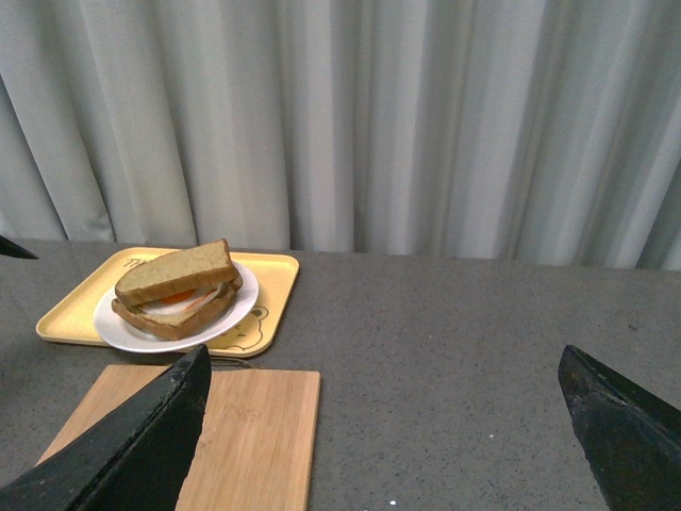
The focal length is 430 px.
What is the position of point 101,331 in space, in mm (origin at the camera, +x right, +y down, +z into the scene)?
(-287, 85, 504)

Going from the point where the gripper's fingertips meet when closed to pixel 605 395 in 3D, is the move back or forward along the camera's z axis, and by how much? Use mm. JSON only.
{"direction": "back", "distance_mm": 17}

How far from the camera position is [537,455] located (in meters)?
0.392

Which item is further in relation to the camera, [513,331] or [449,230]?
[449,230]

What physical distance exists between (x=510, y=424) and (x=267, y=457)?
0.785ft

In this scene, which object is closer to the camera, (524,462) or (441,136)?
(524,462)

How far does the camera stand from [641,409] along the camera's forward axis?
7.6cm

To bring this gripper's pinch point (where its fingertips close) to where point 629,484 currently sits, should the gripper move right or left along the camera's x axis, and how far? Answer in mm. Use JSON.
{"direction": "right", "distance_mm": 46}

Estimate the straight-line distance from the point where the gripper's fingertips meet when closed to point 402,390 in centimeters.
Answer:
38.5

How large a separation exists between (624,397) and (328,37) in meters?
0.588

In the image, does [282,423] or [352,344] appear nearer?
[282,423]

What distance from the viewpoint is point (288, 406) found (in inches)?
16.76

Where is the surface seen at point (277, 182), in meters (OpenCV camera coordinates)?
(-0.105, -0.128, 0.695)

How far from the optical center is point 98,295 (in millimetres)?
622

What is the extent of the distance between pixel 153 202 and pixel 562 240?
2.232ft

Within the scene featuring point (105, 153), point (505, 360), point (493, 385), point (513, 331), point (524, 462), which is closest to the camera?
point (524, 462)

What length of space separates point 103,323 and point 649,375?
2.130 ft

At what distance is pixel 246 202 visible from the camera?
698mm

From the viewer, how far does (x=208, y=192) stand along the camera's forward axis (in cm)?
71.1

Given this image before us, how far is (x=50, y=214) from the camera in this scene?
0.747 m

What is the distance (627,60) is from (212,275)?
604 millimetres

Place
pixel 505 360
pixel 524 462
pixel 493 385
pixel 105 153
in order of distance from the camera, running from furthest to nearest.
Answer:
pixel 105 153, pixel 505 360, pixel 493 385, pixel 524 462

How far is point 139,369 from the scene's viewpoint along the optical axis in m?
0.475

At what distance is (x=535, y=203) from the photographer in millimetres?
704

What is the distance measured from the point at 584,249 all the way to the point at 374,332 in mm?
433

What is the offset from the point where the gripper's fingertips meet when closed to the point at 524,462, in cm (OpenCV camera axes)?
(16.0, 16.3, 28.5)

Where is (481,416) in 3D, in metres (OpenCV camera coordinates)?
(0.143, 0.159, 0.430)
